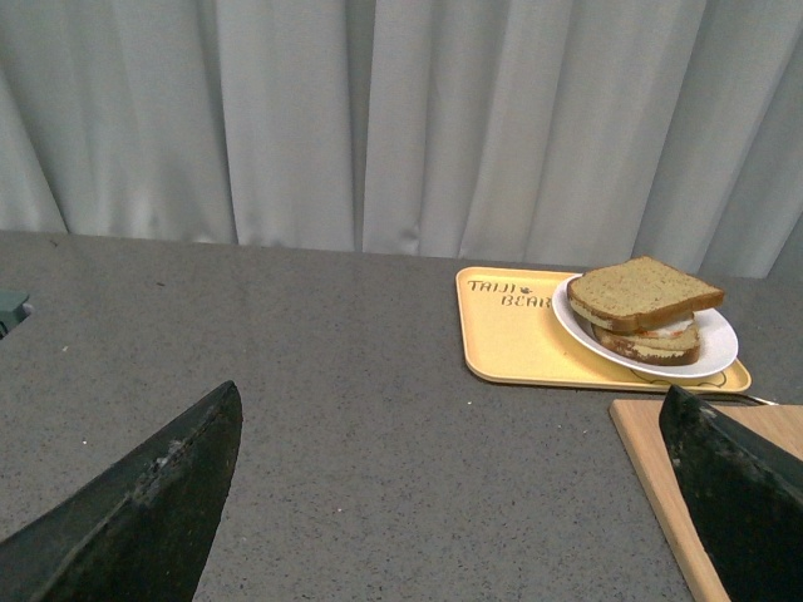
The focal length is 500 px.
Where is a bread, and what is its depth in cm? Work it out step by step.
Pixel: (636, 295)
Endpoints: (576, 312), (698, 278)
Span in pixels = sqrt((698 - 576)^2 + (312 - 278)^2) = 127 px
True span ≈ 14.9 cm
Distance = focal length * true span / span in pixels = 500 * 14.9 / 127 = 58.7 cm
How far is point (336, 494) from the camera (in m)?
0.395
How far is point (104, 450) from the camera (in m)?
0.421
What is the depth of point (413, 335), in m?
0.585
